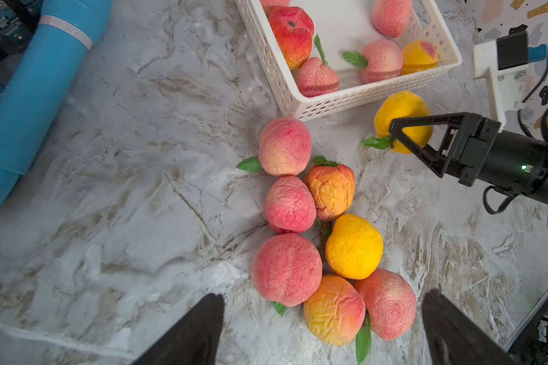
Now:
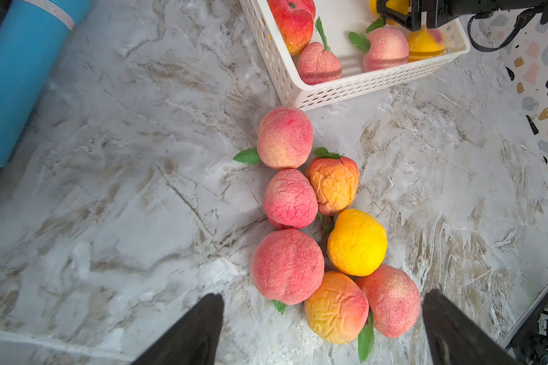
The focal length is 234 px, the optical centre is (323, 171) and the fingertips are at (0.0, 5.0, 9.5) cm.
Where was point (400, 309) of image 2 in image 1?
[395, 311]
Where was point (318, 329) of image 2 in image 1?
[316, 330]
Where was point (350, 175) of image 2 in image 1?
[347, 182]
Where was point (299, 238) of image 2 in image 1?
[298, 241]
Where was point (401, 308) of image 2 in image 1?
[396, 310]
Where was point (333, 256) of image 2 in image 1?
[331, 259]
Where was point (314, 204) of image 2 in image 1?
[312, 209]
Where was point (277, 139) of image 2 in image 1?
[278, 148]
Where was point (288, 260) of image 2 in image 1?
[287, 262]
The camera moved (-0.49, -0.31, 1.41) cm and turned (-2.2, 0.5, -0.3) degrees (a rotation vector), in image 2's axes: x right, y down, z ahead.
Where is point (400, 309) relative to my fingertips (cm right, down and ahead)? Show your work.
In image 1: (395, 311)
Lens distortion: small
Without the rotation = (395, 311) rotated by (2.2, -0.5, 0.3) degrees = (391, 299)
Shift in y = 299 − 309 = -10 px
Pixels from centre = 299 − 171 = 128 px
Depth = (focal length × move down − pixels from centre × move ahead) ÷ shift = (234 × (-0.31) − 128 × 1.41) ÷ (-10) = (-72.54 − 180.48) ÷ (-10) = -253.02 ÷ (-10) = 25.3 cm
Right of the camera ≈ 8.3 cm
Down from the camera ≈ 14.0 cm
From the fingertips = (right, down, depth) − fingertips = (8.3, 14.0, 25.3) − (0.0, 5.0, 9.5) = (8.3, 9.0, 15.8) cm
Between the fingers? no
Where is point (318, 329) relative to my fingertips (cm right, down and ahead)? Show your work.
In image 1: (316, 330)
Lens distortion: small
Without the rotation = (316, 330) rotated by (2.2, -0.5, 0.3) degrees = (313, 317)
Shift in y = 317 − 329 = -12 px
Pixels from centre = 317 − 171 = 146 px
Depth = (focal length × move down − pixels from centre × move ahead) ÷ shift = (234 × (-0.31) − 146 × 1.41) ÷ (-12) = (-72.54 − 205.86) ÷ (-12) = -278.4 ÷ (-12) = 23.2 cm
Right of the camera ≈ -0.5 cm
Down from the camera ≈ 14.6 cm
From the fingertips = (right, down, depth) − fingertips = (-0.5, 14.6, 23.2) − (0.0, 5.0, 9.5) = (-0.5, 9.6, 13.7) cm
Between the fingers? no
